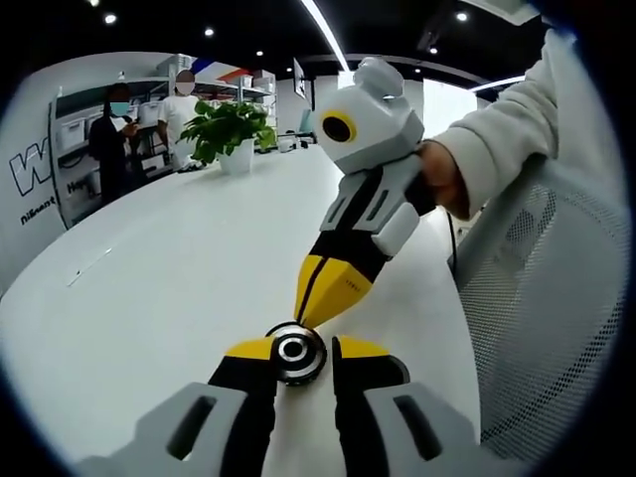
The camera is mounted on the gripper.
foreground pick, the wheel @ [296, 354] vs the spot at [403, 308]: wheel @ [296, 354]
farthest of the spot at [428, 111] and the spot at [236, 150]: spot at [428, 111]
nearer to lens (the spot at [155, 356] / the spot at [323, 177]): spot at [155, 356]
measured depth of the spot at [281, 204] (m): 0.419
